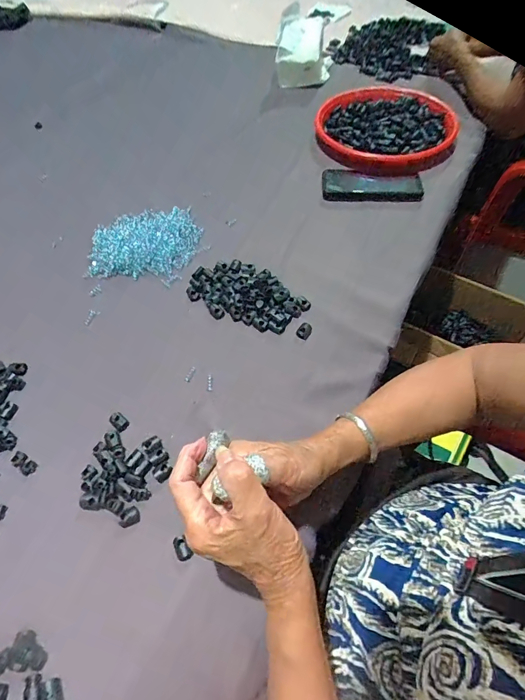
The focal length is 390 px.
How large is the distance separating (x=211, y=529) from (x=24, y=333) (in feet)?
1.50

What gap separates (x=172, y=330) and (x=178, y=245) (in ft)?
0.44

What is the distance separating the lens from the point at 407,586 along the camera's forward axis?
1.080 ft

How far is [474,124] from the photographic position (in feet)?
2.43

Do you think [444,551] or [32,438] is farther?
[32,438]

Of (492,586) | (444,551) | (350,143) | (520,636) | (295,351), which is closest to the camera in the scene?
(520,636)

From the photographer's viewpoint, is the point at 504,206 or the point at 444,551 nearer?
the point at 444,551

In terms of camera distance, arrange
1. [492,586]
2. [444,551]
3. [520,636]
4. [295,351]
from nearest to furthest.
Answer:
[520,636] → [492,586] → [444,551] → [295,351]

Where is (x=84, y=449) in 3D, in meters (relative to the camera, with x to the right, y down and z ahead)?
(-0.281, 0.157, 0.616)

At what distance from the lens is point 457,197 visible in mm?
682

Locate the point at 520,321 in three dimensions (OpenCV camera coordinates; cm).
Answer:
(63.0, -6.8, 95.5)

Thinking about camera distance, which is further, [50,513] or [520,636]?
[50,513]

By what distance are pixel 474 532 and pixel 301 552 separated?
0.14 meters

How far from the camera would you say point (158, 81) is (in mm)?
1172

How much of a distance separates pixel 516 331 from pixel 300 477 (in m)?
0.90

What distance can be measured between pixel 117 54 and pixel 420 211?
1.13 meters

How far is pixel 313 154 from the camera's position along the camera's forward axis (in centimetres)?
77.8

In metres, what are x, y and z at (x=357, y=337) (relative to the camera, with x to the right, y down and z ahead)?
(0.124, -0.017, 0.510)

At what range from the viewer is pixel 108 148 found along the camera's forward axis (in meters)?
1.38

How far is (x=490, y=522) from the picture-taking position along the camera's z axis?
0.30m

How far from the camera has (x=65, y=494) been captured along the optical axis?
23.59 inches

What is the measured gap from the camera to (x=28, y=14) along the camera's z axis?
4.129ft

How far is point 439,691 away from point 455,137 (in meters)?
0.82
